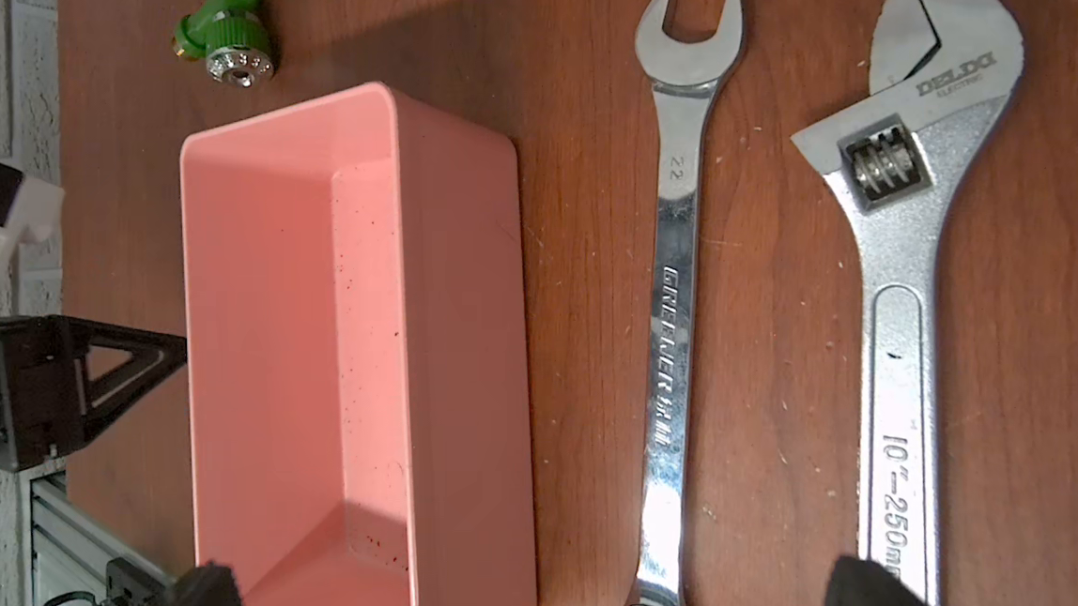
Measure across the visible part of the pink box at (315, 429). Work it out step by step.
Actual size ≈ 16.4 cm
Endpoints: (192, 435), (528, 421)
Size in the image = √((528 - 192)² + (435 - 421)²) = 336 px
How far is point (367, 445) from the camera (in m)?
0.36
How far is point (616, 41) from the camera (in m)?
0.26
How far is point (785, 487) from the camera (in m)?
0.23
